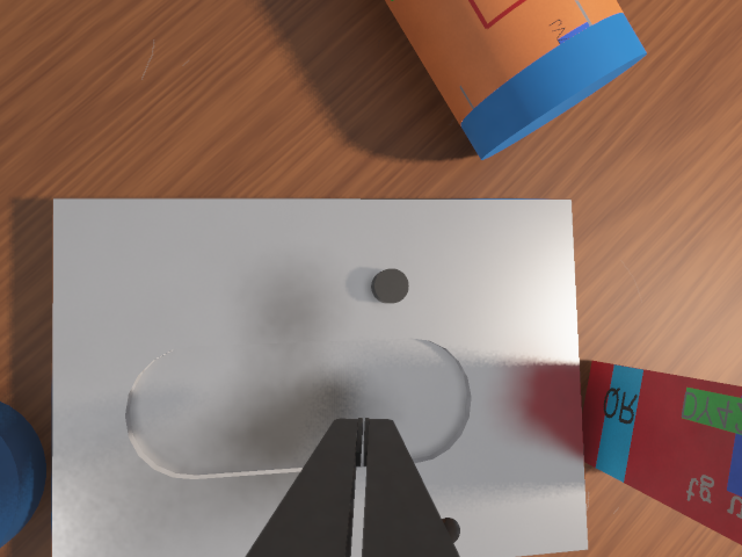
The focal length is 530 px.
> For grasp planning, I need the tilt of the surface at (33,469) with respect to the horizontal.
90°
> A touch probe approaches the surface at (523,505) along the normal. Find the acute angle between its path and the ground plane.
90°
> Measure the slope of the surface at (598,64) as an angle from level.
2°
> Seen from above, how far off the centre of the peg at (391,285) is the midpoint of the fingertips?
4 cm
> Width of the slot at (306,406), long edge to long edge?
5 cm
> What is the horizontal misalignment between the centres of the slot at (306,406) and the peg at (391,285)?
5 cm
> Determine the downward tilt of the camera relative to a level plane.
81°
